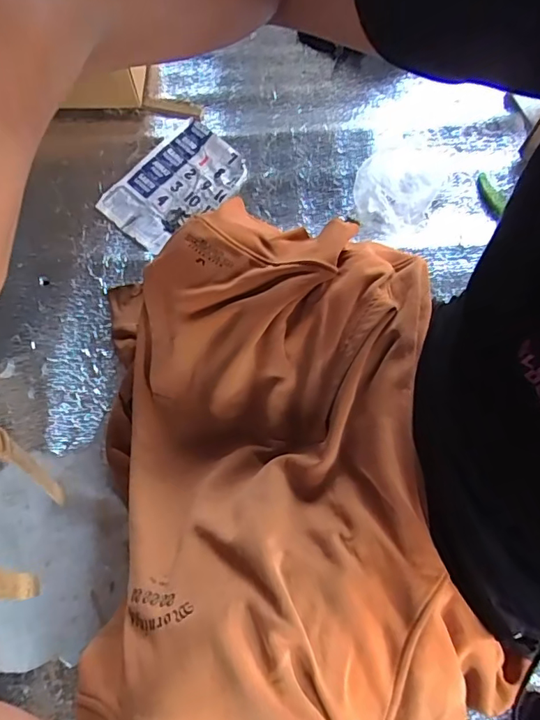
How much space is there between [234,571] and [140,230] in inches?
22.64

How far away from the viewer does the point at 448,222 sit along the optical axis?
79.7cm

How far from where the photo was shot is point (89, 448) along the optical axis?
0.690 m

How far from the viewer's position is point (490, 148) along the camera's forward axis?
83.9 cm

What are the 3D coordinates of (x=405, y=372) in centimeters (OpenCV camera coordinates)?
(14.6, 1.3, 53.0)

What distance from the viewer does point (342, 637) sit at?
424 mm

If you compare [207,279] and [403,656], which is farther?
[207,279]

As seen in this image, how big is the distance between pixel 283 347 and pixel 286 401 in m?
0.062

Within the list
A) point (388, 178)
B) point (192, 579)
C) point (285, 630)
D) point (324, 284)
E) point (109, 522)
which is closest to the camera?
point (285, 630)

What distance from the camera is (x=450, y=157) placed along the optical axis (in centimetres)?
83.4

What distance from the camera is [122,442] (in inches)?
26.71

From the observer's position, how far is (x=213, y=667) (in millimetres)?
400

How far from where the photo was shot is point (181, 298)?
58.8cm

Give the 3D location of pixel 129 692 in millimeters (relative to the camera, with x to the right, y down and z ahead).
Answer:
(-118, 278, 413)

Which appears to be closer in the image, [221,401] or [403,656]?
[403,656]

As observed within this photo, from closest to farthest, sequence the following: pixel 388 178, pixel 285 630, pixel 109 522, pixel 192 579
1. pixel 285 630
2. pixel 192 579
3. pixel 109 522
4. pixel 388 178

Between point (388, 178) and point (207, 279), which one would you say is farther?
point (388, 178)

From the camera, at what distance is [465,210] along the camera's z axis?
0.806 metres

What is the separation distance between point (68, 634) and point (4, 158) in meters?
0.634

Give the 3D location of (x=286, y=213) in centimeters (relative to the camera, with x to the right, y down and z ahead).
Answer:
(2.8, -24.7, 83.4)

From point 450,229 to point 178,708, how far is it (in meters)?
0.723

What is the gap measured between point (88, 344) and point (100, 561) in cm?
30.9

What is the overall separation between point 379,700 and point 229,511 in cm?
20.9
